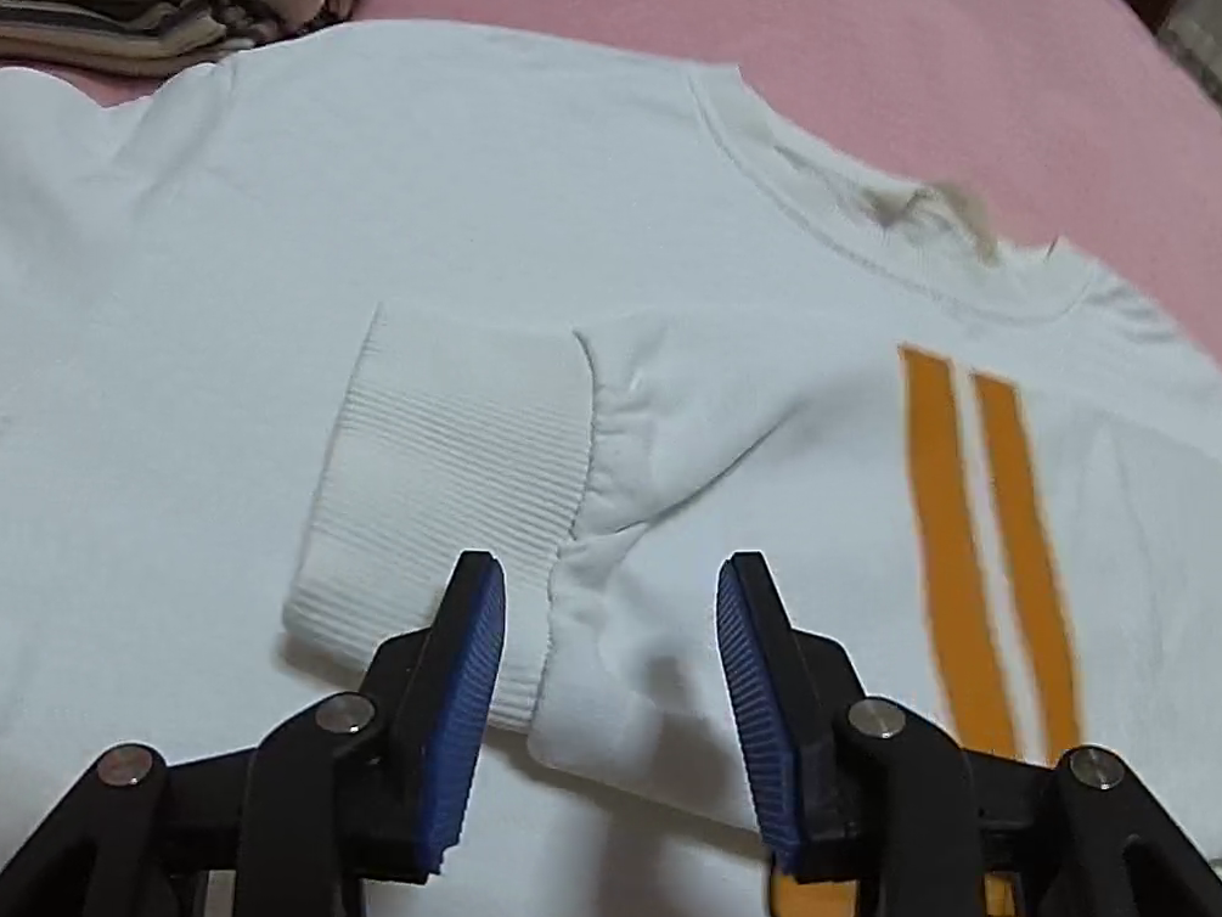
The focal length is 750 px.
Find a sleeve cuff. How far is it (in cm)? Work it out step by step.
Pixel: (460, 443)
Opposite edges: (321, 479), (569, 537)
Size in the image = √((569 − 321)² + (537 − 479)²) = 255 px
Real size ≈ 4.9 cm
Distance = focal length × real size / size in the image = 750 × 4.9 / 255 = 14.4 cm
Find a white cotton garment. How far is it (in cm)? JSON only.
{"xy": [0, 344], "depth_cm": 12.7}
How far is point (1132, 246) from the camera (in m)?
0.323
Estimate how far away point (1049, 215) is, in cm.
30.5
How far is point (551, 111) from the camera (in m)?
0.218
